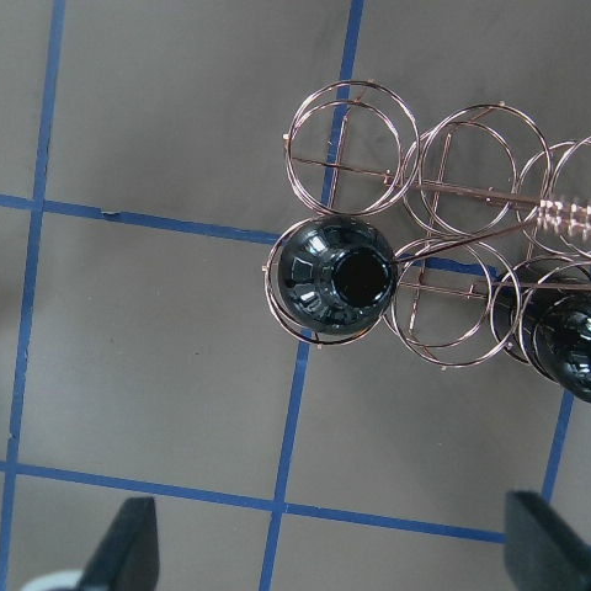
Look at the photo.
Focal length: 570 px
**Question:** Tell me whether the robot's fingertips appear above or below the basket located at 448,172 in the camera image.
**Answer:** In the camera image, the robot's fingertips are below the basket located at 448,172.

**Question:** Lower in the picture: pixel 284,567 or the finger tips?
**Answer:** In the picture, pixel 284,567 appears lower than the finger tips.

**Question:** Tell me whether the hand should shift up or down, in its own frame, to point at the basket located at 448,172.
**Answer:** Go up.

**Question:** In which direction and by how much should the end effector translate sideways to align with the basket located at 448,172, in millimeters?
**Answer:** From here, 126 mm to the right.

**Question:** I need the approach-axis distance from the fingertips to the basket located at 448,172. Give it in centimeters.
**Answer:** Close to 33.5 cm.

